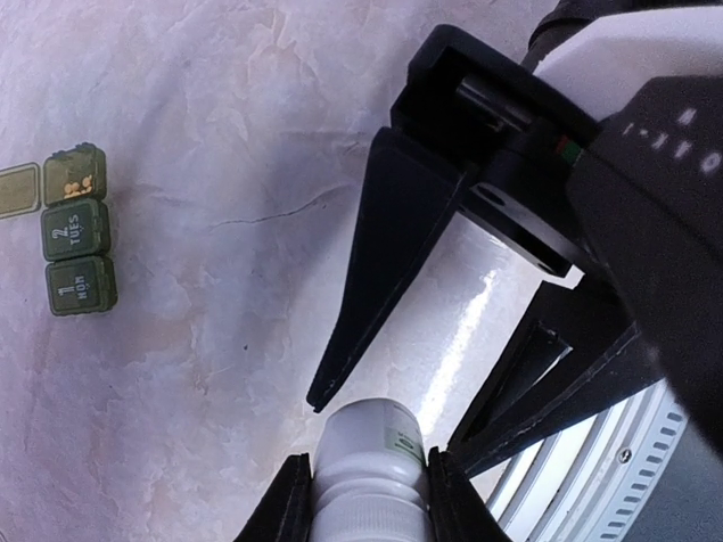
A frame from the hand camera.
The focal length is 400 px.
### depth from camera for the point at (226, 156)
The point at (226, 156) has a depth from the camera of 194 mm.

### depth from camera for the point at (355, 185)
The point at (355, 185) has a depth from the camera of 197 mm.

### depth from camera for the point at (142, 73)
The point at (142, 73) has a depth from the camera of 191 mm.

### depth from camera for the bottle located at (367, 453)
The bottle located at (367, 453) has a depth from the camera of 81 mm.

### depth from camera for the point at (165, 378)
The point at (165, 378) has a depth from the camera of 198 mm.

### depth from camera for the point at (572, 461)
The point at (572, 461) has a depth from the camera of 204 mm.

